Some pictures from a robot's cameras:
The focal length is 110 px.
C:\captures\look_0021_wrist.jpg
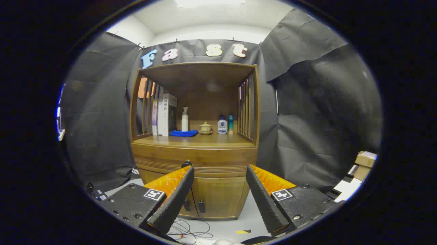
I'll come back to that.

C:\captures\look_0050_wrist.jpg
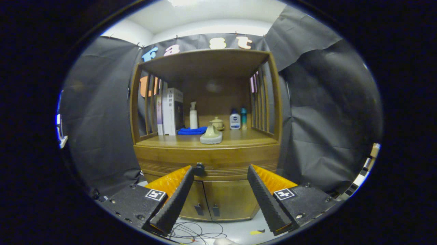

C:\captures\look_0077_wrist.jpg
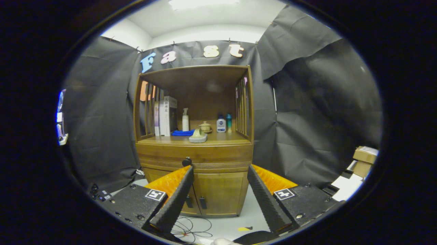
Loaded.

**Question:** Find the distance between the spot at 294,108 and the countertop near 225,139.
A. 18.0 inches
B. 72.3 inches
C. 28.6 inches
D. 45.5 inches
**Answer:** C

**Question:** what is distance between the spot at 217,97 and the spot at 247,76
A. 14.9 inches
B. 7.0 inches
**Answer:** A

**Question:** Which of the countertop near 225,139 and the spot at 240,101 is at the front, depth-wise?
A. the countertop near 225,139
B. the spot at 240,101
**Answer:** A

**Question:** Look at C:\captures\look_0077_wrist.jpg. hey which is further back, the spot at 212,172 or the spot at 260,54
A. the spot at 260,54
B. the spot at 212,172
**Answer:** A

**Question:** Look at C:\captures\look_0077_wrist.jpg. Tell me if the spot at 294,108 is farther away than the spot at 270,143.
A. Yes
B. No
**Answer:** B

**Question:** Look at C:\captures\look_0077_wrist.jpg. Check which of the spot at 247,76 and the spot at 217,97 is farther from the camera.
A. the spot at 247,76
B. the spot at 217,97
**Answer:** B

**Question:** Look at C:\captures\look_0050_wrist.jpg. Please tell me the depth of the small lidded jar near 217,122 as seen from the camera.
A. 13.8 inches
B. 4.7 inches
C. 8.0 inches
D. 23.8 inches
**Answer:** D

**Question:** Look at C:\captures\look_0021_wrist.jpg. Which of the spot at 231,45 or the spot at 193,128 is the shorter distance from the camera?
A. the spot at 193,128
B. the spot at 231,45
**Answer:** A

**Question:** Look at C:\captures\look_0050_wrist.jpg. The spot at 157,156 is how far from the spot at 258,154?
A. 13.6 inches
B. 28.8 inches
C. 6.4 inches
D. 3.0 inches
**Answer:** A

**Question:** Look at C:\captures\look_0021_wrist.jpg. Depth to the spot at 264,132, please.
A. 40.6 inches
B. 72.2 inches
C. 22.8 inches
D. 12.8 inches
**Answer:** A

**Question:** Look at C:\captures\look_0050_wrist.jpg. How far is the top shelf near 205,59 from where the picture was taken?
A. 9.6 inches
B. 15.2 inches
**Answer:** B

